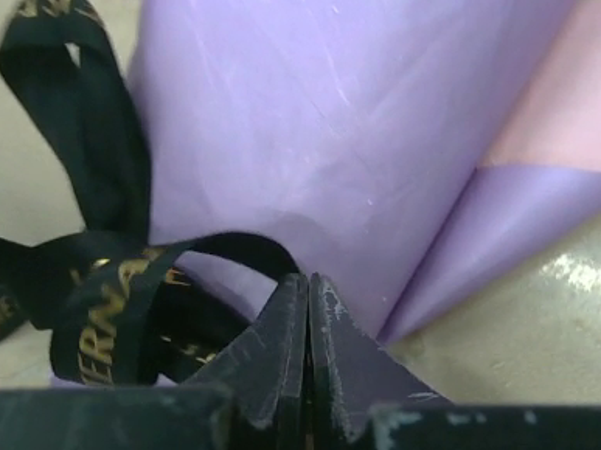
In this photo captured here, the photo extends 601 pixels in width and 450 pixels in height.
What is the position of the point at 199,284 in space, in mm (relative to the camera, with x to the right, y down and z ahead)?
(-28, 17, 171)

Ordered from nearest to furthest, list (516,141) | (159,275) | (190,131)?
(159,275)
(190,131)
(516,141)

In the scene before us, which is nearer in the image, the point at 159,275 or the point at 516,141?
the point at 159,275

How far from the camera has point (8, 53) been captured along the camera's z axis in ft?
0.624

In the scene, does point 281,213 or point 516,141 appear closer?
point 281,213

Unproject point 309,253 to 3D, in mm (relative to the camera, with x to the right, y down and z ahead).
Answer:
(3, 8, 173)

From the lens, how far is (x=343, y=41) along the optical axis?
16.6 centimetres

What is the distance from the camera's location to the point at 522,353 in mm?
195

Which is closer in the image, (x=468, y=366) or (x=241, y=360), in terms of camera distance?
(x=241, y=360)

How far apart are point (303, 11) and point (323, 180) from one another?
0.047 metres

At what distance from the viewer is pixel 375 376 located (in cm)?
8.5

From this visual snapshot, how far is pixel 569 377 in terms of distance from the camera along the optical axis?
188 mm

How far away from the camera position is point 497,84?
0.573 feet

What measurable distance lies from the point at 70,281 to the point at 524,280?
0.140 metres

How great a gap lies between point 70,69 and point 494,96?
0.130 metres

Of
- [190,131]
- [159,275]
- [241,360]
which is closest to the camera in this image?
[241,360]

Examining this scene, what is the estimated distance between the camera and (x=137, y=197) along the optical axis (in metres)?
0.186

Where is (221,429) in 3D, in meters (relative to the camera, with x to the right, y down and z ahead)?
(-0.005, 0.012, 0.036)

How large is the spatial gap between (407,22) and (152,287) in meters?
0.098

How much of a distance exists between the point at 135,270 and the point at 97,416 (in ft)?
0.440

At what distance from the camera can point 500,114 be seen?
0.183 metres

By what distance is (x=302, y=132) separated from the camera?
17.1 centimetres

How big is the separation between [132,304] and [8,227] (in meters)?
0.160
